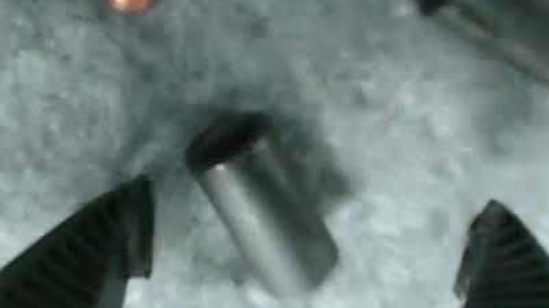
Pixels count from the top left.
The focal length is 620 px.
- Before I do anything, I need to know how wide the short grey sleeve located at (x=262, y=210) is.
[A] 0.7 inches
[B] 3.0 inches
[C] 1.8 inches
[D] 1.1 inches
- A
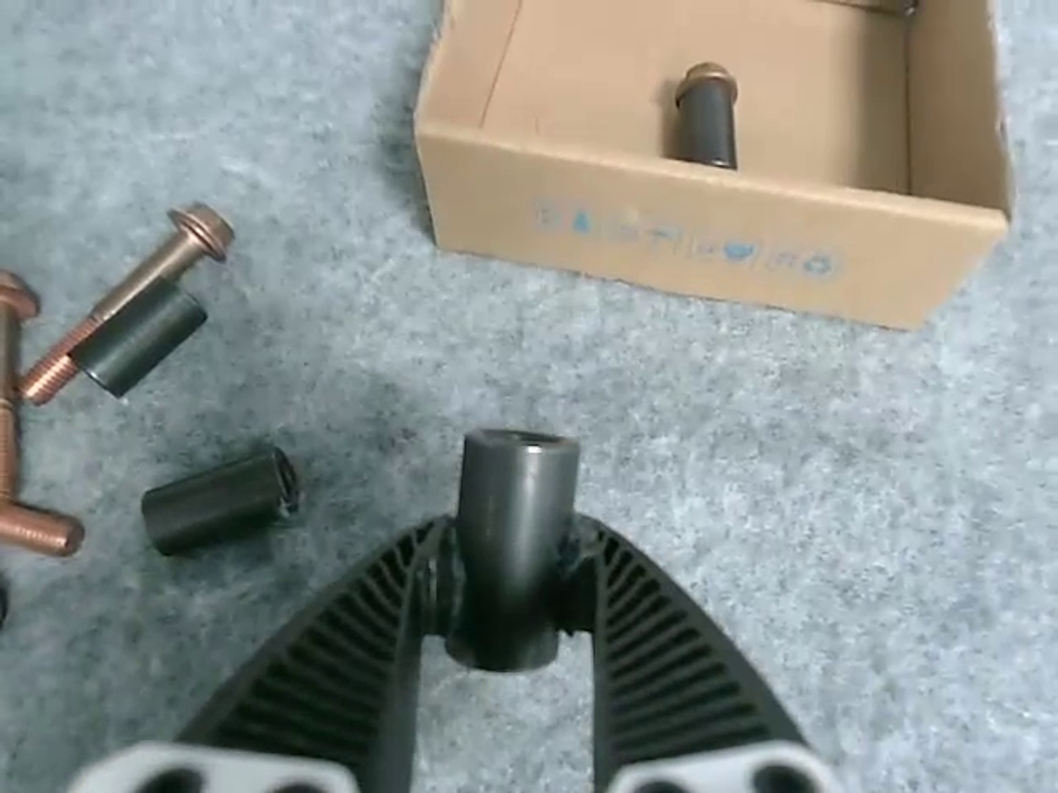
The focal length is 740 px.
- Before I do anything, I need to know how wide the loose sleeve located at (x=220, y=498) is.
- 0.7 inches
